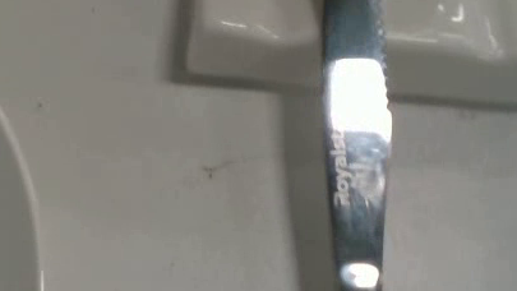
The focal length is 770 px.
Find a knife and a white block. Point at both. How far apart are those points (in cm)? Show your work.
Knife: at (358, 189), depth: about 19.5 cm
White block: at (443, 29), depth: about 20.6 cm
Gap across the image: about 5.0 cm
Depth gap = 20.6 - 19.5 = 1.1 cm
Straight-line distance = sqrt(gap across the image^2 + depth gap^2) = sqrt(5.0^2 + 1.1^2) = 5.1 cm
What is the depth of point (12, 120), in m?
0.21
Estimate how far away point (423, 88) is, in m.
0.22
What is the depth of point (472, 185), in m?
0.22
